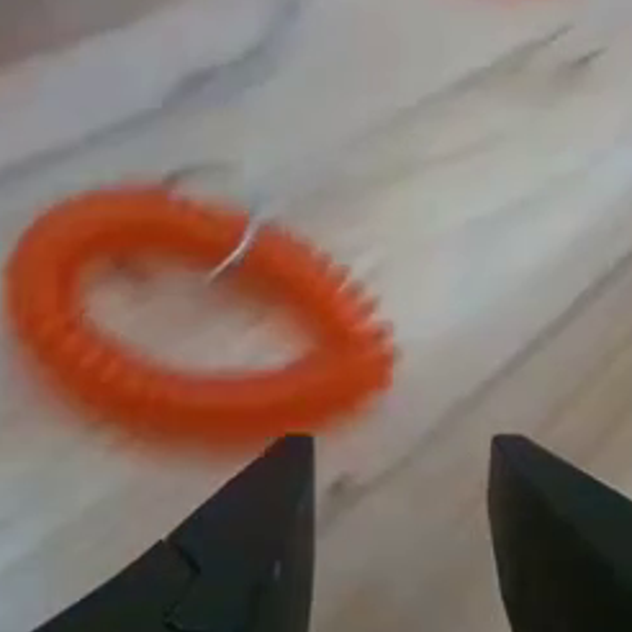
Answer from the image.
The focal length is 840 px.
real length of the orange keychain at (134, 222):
6.2 centimetres
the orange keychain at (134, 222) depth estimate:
13.4 centimetres
